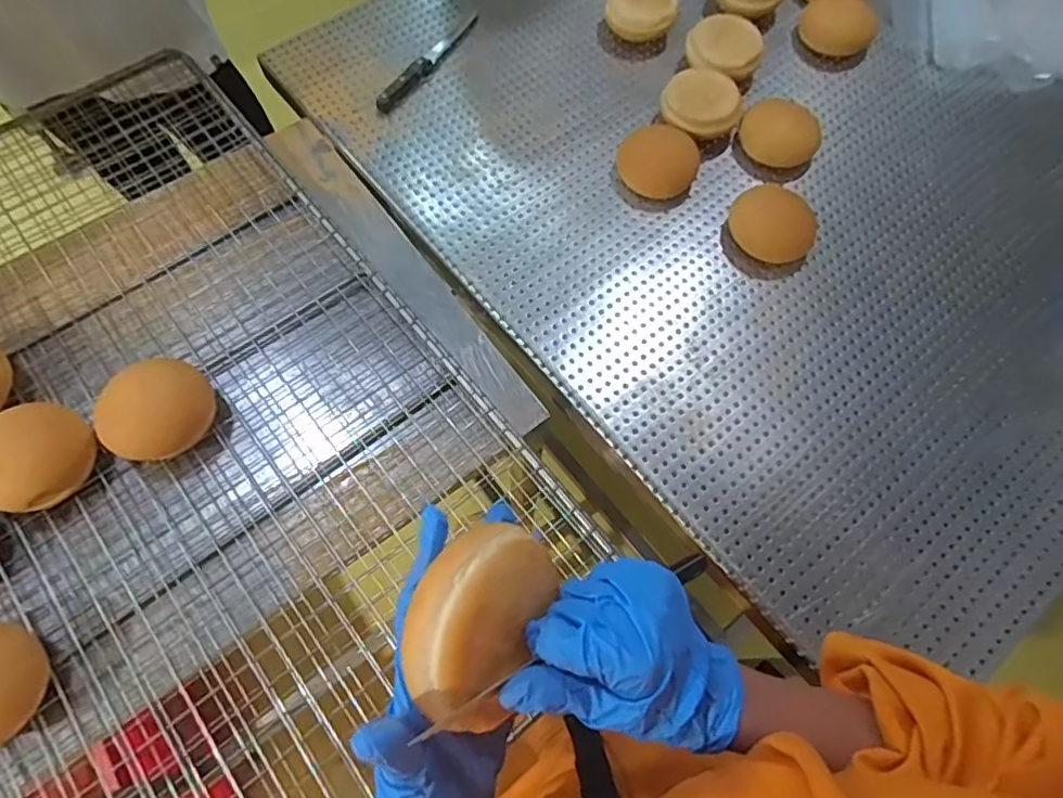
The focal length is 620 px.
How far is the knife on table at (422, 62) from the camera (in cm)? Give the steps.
Edges: (377, 110), (477, 15)
Actual span ≈ 18.3 cm
Span in the image = √((477 − 377)² + (110 − 15)²) = 138 px
Depth = focal length × actual span / span in the image = 620 × 18.3 / 138 = 82.2 cm
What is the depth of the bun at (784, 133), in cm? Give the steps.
Edges: (737, 132), (822, 133)
Actual span ≈ 10.8 cm
Span in the image = √((822 − 737)² + (133 − 132)²) = 85 px
Depth = focal length × actual span / span in the image = 620 × 10.8 / 85 = 78.8 cm
